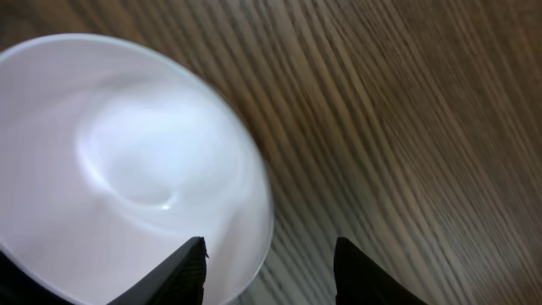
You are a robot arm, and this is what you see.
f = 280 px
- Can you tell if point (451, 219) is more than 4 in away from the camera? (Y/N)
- Y
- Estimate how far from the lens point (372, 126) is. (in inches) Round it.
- Looks like 5 in.
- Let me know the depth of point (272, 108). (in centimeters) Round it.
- Around 13 cm.
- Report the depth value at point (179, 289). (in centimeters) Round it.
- Point (179, 289) sits about 7 cm away.
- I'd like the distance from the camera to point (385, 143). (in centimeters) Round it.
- Looks like 13 cm.
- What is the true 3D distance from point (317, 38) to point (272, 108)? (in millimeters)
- They're about 37 mm apart.
